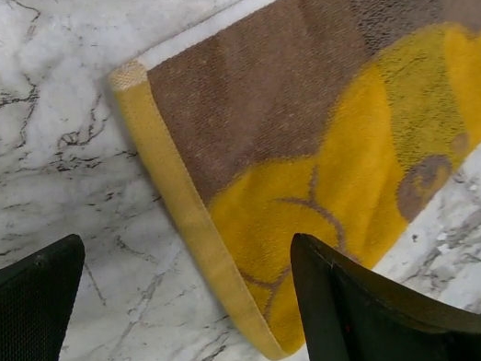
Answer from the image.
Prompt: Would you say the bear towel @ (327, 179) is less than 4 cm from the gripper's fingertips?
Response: no

